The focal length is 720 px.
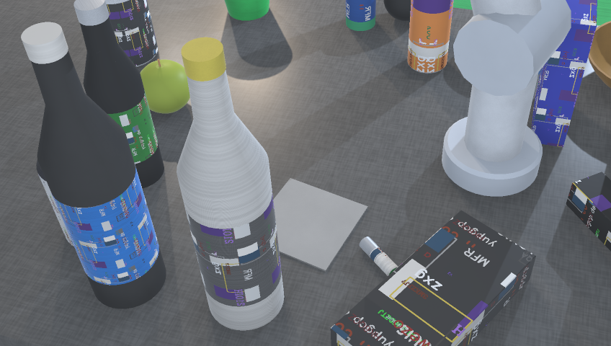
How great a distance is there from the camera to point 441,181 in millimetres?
829

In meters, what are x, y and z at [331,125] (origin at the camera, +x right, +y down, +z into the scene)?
(0.033, -0.059, 0.907)

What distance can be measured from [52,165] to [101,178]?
0.132 feet

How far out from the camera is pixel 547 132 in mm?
849

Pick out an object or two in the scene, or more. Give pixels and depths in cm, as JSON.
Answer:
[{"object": "bottle", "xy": [228, 198], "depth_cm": 57.0}, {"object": "battery", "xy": [377, 255], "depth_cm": 74.0}, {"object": "box", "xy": [564, 76], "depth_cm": 79.1}]

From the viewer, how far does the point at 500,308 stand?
2.290 feet

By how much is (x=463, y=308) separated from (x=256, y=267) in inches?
7.56

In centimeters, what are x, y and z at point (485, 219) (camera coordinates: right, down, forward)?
(19.6, 5.0, 78.5)

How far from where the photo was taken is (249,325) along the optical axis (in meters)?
0.69

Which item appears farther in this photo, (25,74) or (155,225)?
(25,74)

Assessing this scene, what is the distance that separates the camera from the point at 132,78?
2.476ft

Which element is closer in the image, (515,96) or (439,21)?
(515,96)

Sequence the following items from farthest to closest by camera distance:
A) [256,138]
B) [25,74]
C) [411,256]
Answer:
[25,74] → [256,138] → [411,256]

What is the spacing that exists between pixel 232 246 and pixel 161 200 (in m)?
0.24

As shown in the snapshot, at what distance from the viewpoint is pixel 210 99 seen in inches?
20.81

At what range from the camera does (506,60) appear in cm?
68.5

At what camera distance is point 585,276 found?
726 millimetres

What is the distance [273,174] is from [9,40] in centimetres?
50.4
